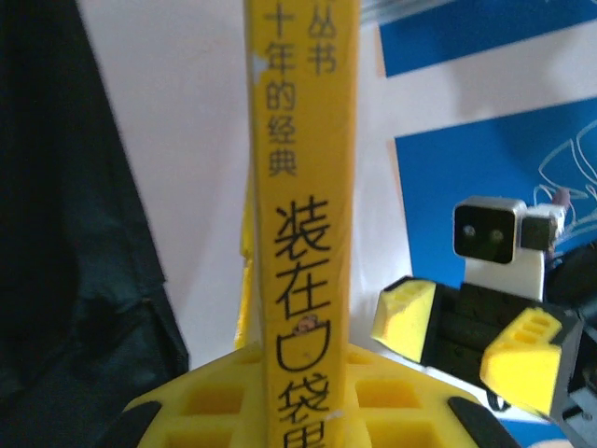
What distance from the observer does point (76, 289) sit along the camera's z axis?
0.192 m

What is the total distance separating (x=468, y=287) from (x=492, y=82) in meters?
0.500

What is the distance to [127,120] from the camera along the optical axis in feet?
0.990

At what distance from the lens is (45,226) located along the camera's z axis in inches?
7.30

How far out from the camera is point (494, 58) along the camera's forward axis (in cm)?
61.3

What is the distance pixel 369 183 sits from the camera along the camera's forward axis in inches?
28.50

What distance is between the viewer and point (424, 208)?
27.13 inches

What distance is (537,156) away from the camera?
606mm

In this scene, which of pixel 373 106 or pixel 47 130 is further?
pixel 373 106

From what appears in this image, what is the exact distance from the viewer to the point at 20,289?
173 millimetres

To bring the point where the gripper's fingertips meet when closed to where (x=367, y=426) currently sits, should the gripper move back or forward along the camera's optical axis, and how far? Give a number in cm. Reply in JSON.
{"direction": "back", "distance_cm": 3.7}

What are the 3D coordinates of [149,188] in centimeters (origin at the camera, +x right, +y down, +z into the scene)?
(-12.9, -2.9, 31.4)

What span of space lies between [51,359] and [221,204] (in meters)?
0.239

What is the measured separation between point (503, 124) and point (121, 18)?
23.17 inches

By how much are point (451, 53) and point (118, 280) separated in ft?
2.152

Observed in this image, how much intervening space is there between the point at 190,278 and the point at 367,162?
1.555 feet

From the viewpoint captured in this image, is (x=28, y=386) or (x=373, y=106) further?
(x=373, y=106)

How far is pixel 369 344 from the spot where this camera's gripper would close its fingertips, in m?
0.730

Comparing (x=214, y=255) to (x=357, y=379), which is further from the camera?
(x=214, y=255)

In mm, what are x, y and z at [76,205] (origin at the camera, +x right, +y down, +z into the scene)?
(-118, -8, 191)

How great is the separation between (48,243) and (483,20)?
0.704 meters

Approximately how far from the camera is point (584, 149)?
58.0cm

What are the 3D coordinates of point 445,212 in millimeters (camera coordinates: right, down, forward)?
(270, -17, 676)

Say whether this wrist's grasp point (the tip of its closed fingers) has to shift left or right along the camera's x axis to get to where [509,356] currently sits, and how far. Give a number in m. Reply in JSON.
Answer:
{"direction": "right", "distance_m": 0.102}

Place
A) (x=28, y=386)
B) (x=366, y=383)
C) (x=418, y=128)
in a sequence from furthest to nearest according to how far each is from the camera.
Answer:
1. (x=418, y=128)
2. (x=28, y=386)
3. (x=366, y=383)

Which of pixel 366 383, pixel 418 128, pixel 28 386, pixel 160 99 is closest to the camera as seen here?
pixel 366 383

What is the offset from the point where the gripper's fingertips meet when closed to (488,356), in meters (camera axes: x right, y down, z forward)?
(0.092, 0.032, 0.087)
